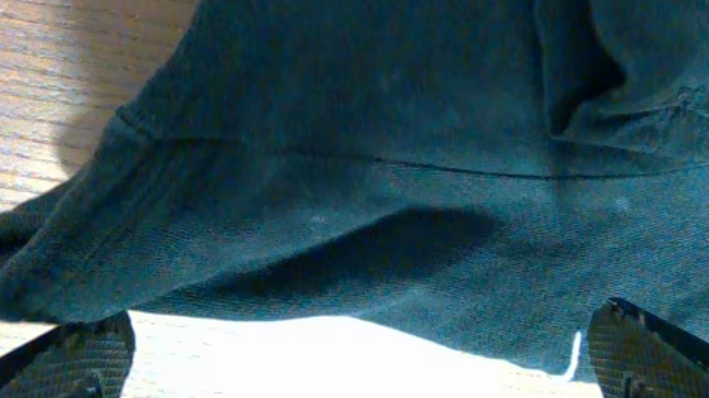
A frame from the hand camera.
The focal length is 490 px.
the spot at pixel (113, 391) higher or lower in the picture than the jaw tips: Lower
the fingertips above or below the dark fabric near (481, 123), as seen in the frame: Below
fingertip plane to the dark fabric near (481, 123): 3.3cm
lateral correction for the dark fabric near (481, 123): Right
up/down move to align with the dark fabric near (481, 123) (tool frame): Up: 2.9cm
